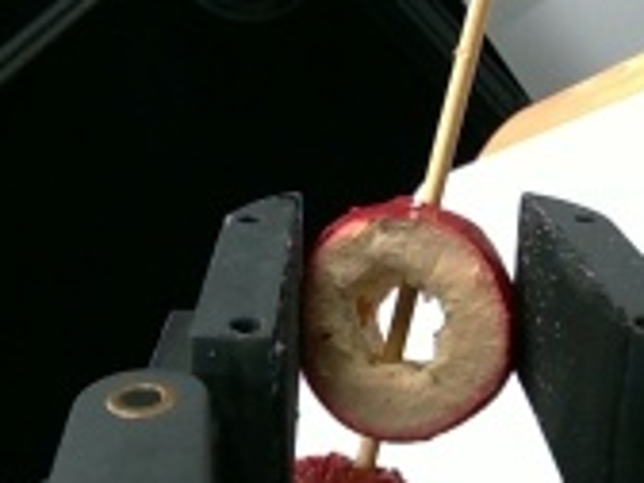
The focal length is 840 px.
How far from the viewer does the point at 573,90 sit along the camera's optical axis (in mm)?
571

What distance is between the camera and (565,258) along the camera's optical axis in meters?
0.089

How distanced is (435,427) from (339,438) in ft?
1.058

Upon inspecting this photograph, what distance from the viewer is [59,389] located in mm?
1222

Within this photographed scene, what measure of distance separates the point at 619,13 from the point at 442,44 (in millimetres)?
371

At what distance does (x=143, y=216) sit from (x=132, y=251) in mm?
59

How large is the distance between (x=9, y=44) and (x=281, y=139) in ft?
1.539

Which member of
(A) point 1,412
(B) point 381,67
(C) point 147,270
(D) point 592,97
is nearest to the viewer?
(D) point 592,97

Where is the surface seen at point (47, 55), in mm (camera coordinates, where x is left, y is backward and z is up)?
(420, -1278, 286)

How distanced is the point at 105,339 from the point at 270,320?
1.238 meters

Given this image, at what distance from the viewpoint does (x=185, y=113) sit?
1.385m

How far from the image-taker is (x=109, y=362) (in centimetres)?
126.2

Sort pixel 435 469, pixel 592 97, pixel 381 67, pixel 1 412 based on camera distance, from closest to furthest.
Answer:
pixel 435 469 < pixel 592 97 < pixel 1 412 < pixel 381 67

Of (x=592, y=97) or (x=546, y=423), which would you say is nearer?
(x=546, y=423)

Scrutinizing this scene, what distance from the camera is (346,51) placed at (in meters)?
1.554

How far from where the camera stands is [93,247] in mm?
1278

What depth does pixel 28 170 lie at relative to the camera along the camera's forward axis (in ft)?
4.083

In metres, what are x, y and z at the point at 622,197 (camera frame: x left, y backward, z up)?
(-0.134, -0.366, 0.020)

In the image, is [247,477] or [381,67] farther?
[381,67]

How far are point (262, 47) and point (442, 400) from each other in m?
1.422

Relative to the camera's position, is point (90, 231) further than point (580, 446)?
Yes

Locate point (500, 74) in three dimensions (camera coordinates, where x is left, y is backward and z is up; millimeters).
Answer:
(-343, -1584, 321)

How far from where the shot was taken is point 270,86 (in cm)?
147.0
